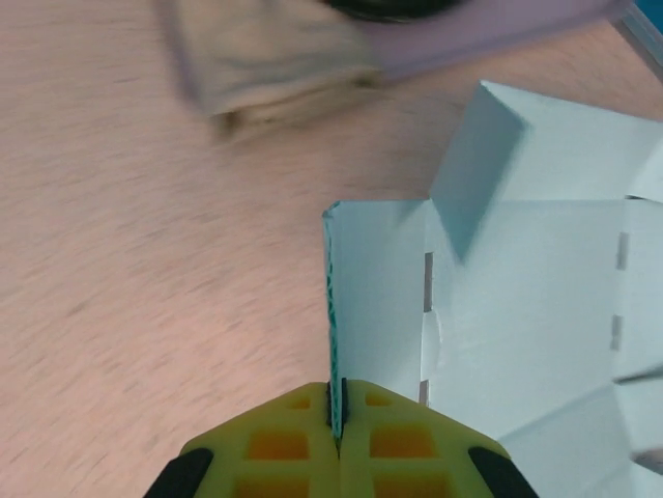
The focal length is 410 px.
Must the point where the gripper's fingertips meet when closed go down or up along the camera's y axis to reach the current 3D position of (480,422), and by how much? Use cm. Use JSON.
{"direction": "down", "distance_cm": 5.8}

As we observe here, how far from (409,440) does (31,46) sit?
362mm

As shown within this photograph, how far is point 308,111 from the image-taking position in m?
0.247

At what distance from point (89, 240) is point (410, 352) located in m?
0.215

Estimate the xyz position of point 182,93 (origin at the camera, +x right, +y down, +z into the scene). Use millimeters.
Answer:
(-103, -109, 275)

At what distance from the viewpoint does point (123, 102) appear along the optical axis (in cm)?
27.7

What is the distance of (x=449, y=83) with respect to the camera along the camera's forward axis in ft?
0.876

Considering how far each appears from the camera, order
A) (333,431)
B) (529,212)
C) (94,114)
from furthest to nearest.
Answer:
(94,114)
(529,212)
(333,431)

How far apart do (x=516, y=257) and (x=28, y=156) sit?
0.319 m

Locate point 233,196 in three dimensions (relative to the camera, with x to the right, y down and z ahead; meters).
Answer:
(-0.064, -0.037, 0.263)

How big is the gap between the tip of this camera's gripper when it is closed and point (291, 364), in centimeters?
15.8

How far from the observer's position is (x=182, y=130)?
0.271 meters

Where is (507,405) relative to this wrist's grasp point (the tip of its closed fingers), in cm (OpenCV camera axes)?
(9.4, 4.9, 12.9)

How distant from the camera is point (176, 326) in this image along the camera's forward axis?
0.252 metres

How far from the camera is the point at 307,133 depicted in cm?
26.7

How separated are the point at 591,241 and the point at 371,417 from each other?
21.3 cm

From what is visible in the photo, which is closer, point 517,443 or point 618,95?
point 517,443

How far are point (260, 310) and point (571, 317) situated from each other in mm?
181

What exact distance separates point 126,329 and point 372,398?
0.222 metres

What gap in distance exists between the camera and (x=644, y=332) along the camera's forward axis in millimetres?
236

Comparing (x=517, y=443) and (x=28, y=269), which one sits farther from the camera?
(x=28, y=269)

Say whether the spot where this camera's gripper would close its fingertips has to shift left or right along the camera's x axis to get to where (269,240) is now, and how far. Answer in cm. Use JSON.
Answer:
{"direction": "left", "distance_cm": 4.1}

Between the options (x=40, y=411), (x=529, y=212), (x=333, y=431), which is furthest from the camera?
(x=40, y=411)

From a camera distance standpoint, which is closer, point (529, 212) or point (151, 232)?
point (529, 212)

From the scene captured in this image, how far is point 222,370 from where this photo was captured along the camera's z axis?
0.247 meters

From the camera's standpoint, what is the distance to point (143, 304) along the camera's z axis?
25.5 centimetres

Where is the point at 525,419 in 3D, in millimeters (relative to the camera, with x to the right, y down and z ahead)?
(108, 93, 224)
